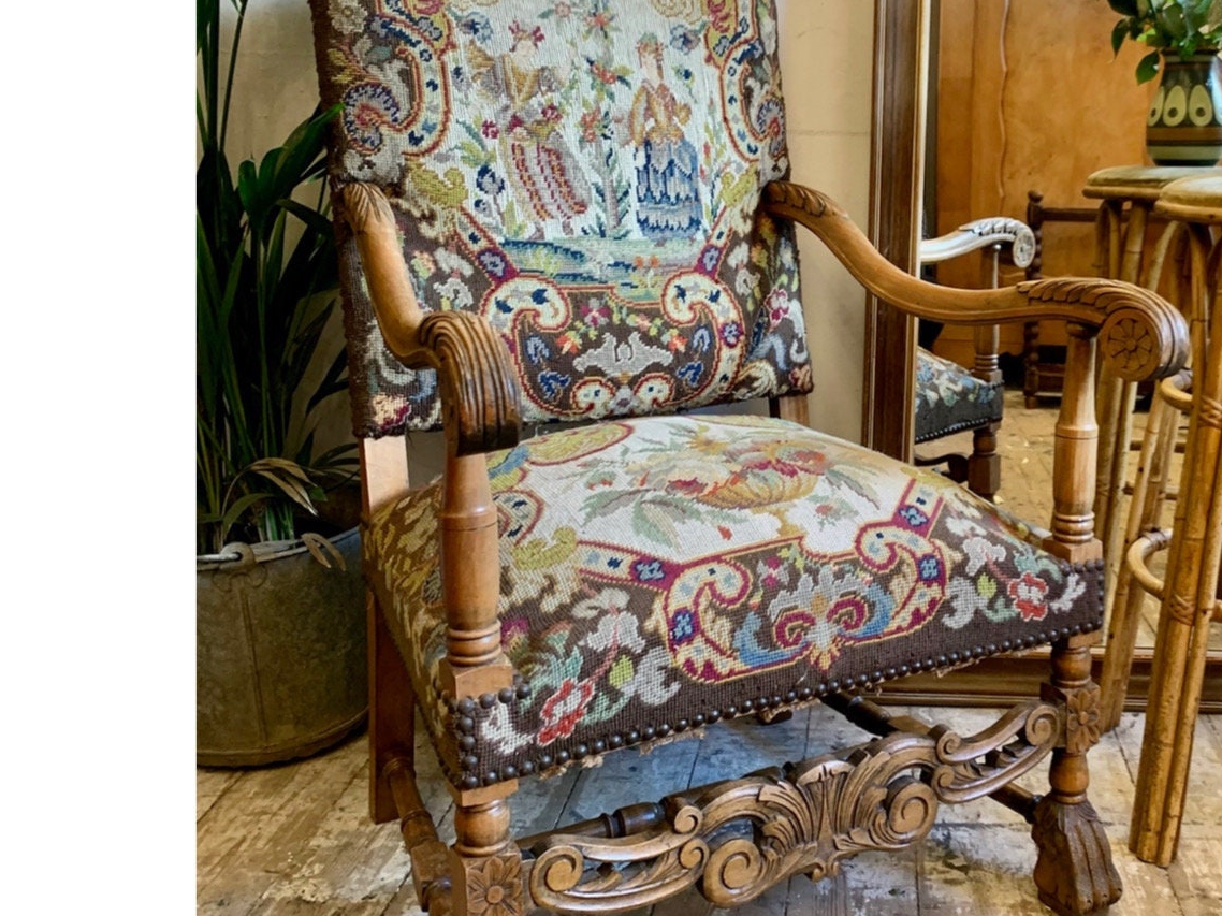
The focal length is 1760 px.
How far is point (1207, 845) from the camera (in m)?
1.943
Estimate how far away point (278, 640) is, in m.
2.052
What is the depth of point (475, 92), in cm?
184.1
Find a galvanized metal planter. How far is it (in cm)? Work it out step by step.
Location: (278, 653)
Edges: (256, 764), (300, 541)
Span in the image = sqrt((300 - 256)^2 + (764 - 541)^2) = 227 px
Real span: about 26.5 cm
Distance = focal length * real span / span in the image = 1760 * 26.5 / 227 = 205.5 cm
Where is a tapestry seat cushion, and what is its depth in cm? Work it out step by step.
Location: (708, 582)
Edges: (386, 614), (1097, 566)
Span in the image = sqrt((1097 - 386)^2 + (614 - 566)^2) = 713 px
Real span: about 64.4 cm
Distance = focal length * real span / span in the image = 1760 * 64.4 / 713 = 159.0 cm
